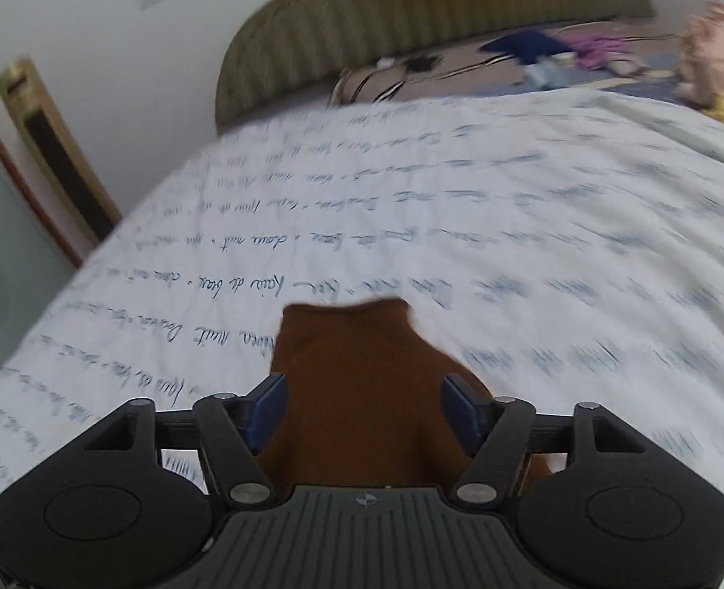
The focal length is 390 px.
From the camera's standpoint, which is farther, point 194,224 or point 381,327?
point 194,224

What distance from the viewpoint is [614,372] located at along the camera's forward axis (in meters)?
0.22

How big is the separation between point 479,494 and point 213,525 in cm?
4.4

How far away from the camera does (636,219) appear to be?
0.965 feet

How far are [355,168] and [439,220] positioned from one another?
6.85 inches

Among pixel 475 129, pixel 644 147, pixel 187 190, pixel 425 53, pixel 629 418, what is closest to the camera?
pixel 629 418

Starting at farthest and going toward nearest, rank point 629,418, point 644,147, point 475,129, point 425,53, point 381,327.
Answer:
point 425,53, point 475,129, point 644,147, point 381,327, point 629,418

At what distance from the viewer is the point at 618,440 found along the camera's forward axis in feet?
0.23

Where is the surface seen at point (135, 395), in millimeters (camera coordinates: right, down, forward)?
(-231, 103, 334)

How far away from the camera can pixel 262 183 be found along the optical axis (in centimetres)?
52.9

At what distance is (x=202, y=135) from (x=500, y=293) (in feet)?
3.78

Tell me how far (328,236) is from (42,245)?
4.049 ft

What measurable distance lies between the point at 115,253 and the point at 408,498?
26.35 inches

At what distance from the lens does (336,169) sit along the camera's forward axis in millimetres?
506

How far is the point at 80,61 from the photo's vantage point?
79.0 centimetres

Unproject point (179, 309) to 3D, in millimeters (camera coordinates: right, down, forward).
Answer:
(-205, 17, 399)

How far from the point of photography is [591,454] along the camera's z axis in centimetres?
6.2

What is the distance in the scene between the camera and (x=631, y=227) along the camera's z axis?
0.29 metres

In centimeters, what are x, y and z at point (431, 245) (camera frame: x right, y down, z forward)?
(6.6, -4.7, 36.0)

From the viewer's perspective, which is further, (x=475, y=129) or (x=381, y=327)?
(x=475, y=129)

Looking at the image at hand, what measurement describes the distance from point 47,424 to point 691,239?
28.27 inches

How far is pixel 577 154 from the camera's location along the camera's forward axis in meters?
0.38
